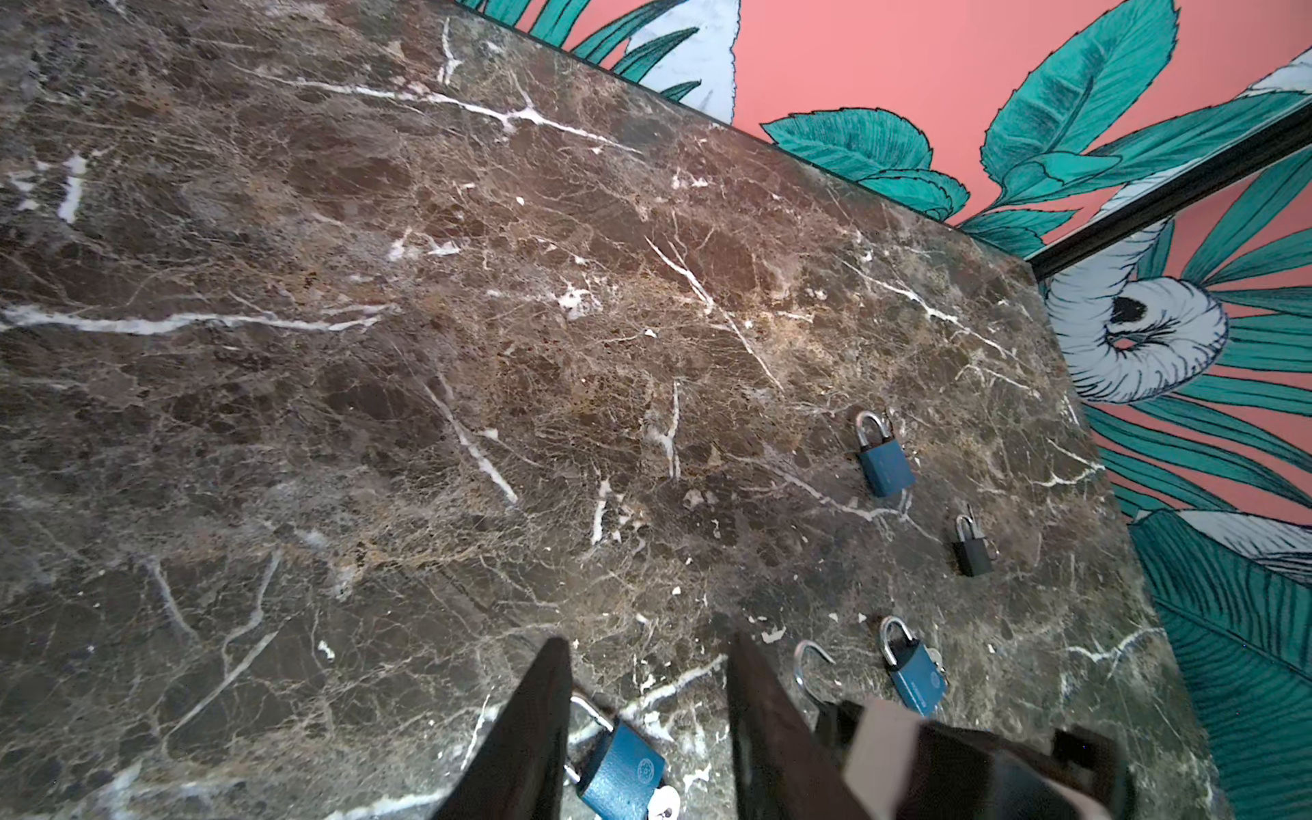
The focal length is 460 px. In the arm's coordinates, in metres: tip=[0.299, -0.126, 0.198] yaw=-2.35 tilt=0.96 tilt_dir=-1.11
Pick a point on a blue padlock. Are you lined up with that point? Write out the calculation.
Blue padlock: pixel (617, 784)
Going straight down, the gripper lands at: (491, 635)
Error right in the image ≈ 0.069 m
Error up in the image ≈ -0.067 m
Image right, in the arm's axes = (cos(yaw), sin(yaw)) = (cos(-2.35), sin(-2.35)) = (-0.703, -0.711)
Image up, in the arm's axes = (-sin(yaw), cos(yaw)) = (0.711, -0.703)
Move = error right · image right + error up · image up = 0.069 · (-0.703, -0.711) + (-0.067) · (0.711, -0.703) = (-0.096, -0.002) m
New position = tip + move = (0.299, -0.126) + (-0.096, -0.002) = (0.203, -0.128) m
Length of the move = √((-0.096)² + (-0.002)²) = 0.096 m
Lined up (within 0.02 m)? 0.096 ≥ 0.02, so no
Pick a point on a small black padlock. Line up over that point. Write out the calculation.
Small black padlock: pixel (972, 548)
Going straight down, the gripper lands at: (491, 635)
Error right in the image ≈ 0.413 m
Error up in the image ≈ 0.056 m
Image right, in the arm's axes = (cos(yaw), sin(yaw)) = (cos(-2.35), sin(-2.35)) = (-0.703, -0.711)
Image up, in the arm's axes = (-sin(yaw), cos(yaw)) = (0.711, -0.703)
Move = error right · image right + error up · image up = 0.413 · (-0.703, -0.711) + 0.056 · (0.711, -0.703) = (-0.251, -0.333) m
New position = tip + move = (0.299, -0.126) + (-0.251, -0.333) = (0.048, -0.459) m
Length of the move = √((-0.251)² + (-0.333)²) = 0.417 m
Already lined up (within 0.02 m)? 0.417 ≥ 0.02, so no
